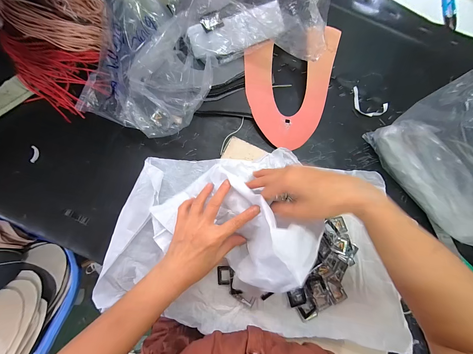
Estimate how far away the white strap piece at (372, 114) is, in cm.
44.9
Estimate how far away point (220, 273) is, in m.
0.335
